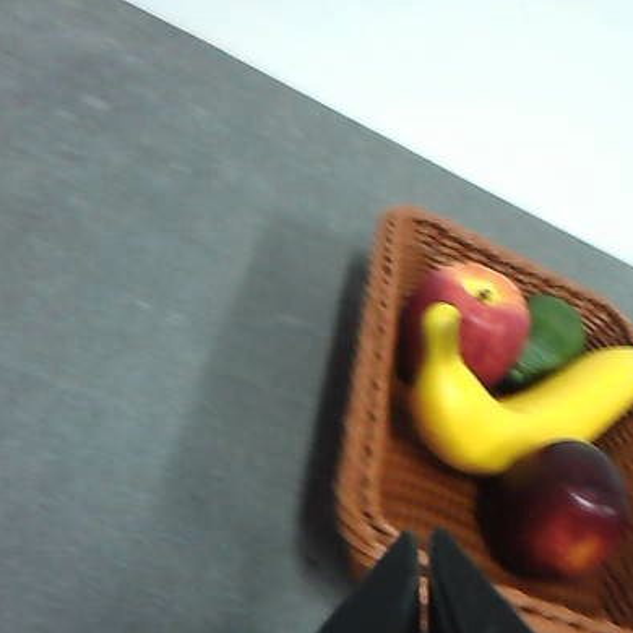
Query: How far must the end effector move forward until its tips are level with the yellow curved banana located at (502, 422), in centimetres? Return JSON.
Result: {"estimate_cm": 21.9}
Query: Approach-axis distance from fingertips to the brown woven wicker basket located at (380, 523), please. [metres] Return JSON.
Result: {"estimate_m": 0.115}
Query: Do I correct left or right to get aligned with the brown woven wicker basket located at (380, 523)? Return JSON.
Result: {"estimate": "left"}
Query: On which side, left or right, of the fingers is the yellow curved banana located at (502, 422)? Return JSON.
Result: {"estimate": "right"}
